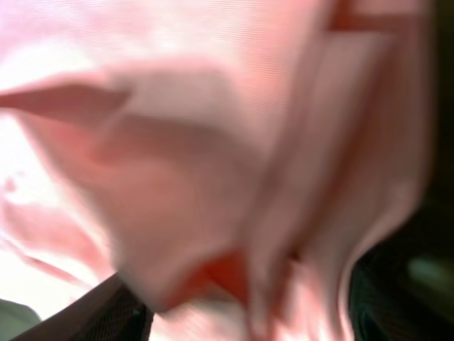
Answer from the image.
(1) how far forward must the claw go to be level with the pink cloth located at (188, 148)
Use m. Digits only.
Solution: 0.022
(2) How far do I shift left or right to line up with the pink cloth located at (188, 148)? Use m. Digits only. Count right as positive.
Solution: -0.021
